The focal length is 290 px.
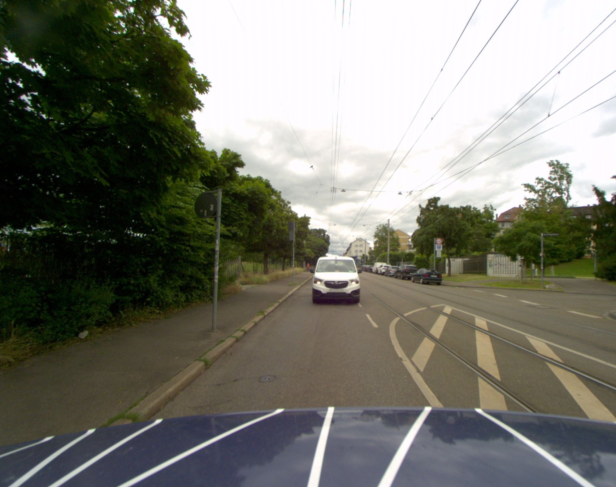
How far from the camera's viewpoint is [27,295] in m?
5.16

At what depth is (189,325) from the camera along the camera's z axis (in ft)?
23.2

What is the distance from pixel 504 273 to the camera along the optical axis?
97.8 feet

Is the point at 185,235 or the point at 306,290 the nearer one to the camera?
the point at 185,235

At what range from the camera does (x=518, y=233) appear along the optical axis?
2024 centimetres

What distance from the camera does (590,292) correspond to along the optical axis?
16.0m

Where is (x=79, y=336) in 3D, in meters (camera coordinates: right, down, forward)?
(-3.78, 1.56, 5.03)

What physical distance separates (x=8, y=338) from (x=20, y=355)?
0.67 meters

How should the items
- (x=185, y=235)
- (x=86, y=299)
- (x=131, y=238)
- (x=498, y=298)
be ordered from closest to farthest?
(x=86, y=299), (x=131, y=238), (x=185, y=235), (x=498, y=298)

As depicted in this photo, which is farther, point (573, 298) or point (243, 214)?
point (573, 298)

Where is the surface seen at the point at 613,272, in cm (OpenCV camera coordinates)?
(2372, 225, 2014)

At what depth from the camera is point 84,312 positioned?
501 cm

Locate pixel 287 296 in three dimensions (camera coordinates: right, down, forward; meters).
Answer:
(-0.91, 2.50, 13.27)

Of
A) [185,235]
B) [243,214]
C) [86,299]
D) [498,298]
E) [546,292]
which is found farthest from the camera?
[546,292]

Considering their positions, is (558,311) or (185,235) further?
(558,311)

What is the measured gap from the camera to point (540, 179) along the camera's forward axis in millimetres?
72121

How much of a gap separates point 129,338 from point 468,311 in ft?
32.3

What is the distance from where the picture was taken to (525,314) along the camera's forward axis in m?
9.06

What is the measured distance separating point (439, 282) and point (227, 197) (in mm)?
19284

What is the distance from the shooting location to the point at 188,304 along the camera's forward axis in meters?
8.54

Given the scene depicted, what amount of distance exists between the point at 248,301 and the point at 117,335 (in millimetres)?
5595

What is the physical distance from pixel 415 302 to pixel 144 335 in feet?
31.8

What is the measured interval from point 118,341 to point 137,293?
103 cm
